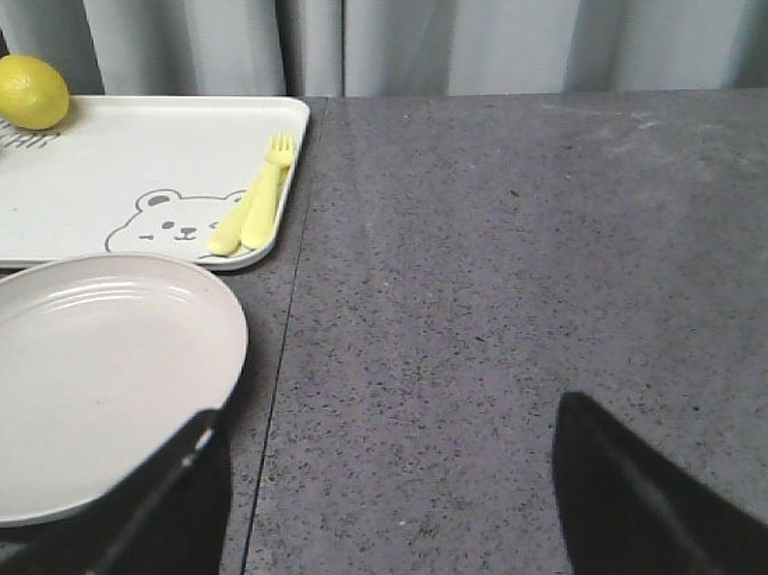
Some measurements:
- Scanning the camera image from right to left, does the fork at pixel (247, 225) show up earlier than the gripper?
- No
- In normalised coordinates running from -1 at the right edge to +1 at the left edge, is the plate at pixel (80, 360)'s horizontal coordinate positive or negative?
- Positive
